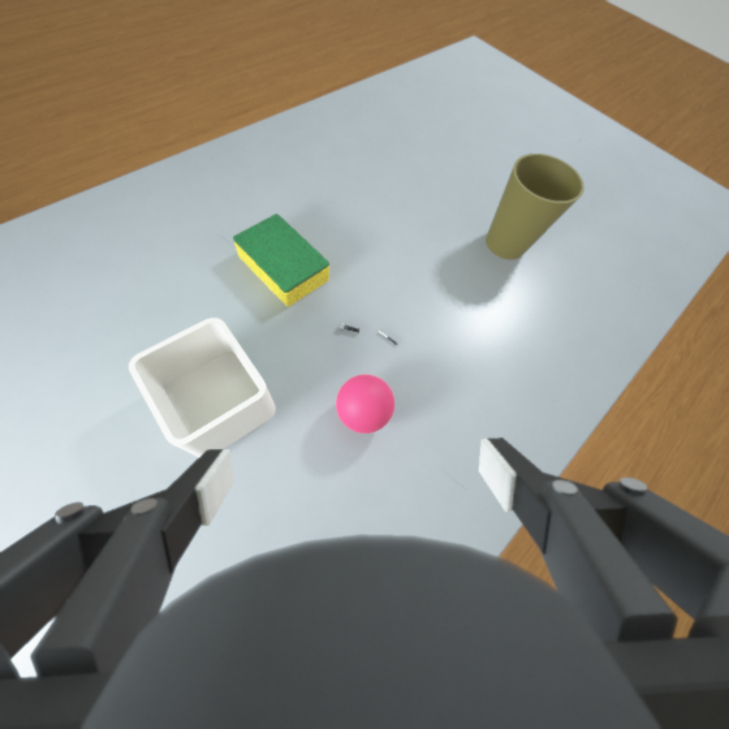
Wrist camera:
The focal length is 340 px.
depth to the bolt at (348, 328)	15.2 in
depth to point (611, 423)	51.8 in
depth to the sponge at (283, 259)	15.1 in
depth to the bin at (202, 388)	13.5 in
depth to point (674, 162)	23.7 in
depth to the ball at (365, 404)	11.7 in
